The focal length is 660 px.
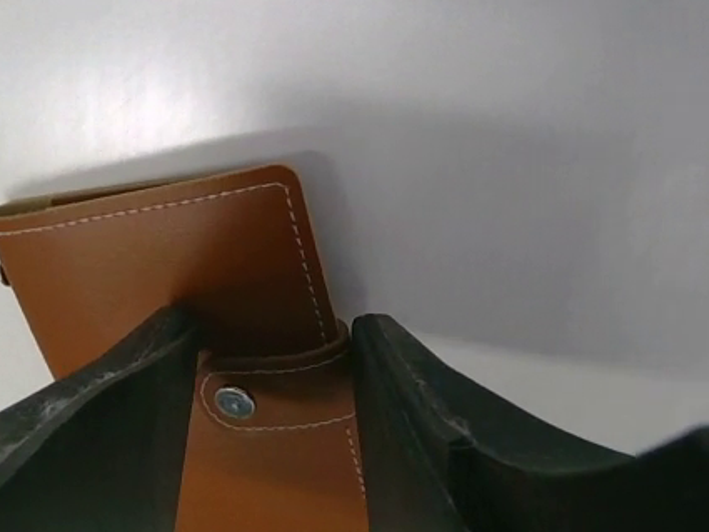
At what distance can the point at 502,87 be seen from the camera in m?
0.14

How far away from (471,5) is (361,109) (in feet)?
0.10

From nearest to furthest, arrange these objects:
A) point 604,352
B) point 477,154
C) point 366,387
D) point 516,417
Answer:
point 516,417
point 366,387
point 477,154
point 604,352

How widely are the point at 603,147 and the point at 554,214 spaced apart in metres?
0.02

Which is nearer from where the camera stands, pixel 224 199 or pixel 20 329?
pixel 224 199

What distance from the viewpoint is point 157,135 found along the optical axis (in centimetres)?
14.5

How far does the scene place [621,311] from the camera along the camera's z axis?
166 millimetres

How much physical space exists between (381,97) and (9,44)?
8.5cm

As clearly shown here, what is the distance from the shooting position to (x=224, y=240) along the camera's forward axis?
13.7 cm

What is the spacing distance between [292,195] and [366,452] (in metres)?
0.05

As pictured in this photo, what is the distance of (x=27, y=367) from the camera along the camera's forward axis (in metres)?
0.18

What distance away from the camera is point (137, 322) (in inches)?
5.82

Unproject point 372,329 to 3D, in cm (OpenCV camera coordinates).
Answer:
(0.3, 1.2, 12.4)

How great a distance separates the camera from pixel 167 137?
0.477 ft

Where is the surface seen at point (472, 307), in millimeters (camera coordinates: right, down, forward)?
(29, 11, 166)

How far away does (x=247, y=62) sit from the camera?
0.14 meters

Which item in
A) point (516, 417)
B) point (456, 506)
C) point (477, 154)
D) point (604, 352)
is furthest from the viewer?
point (604, 352)

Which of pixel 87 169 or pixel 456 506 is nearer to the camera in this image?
pixel 456 506

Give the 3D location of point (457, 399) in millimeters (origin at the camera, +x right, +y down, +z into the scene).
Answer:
(14, 18, 90)

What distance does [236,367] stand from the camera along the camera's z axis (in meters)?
0.15

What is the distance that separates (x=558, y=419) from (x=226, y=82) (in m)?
0.12

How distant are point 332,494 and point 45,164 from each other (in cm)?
10.8

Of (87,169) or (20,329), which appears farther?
(20,329)
